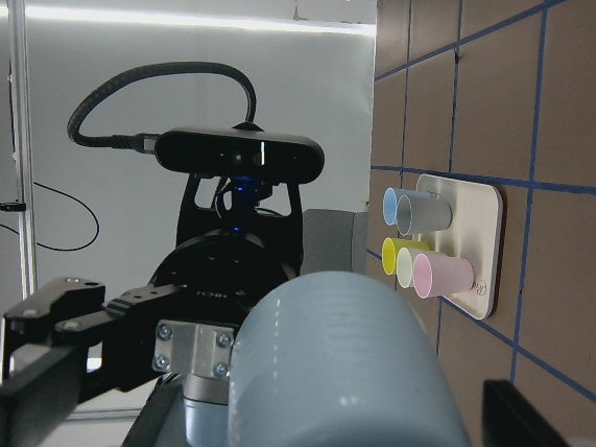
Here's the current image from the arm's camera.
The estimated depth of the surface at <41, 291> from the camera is 21.5 cm.
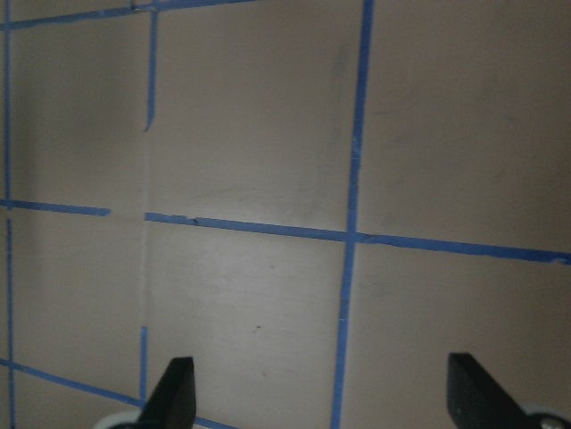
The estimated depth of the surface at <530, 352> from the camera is 36.5 cm.
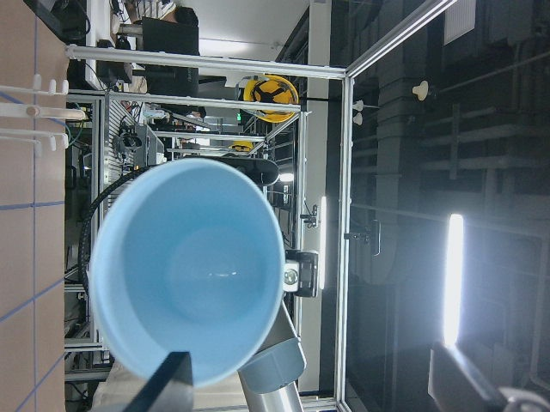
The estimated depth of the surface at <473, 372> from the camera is 12.7 cm.
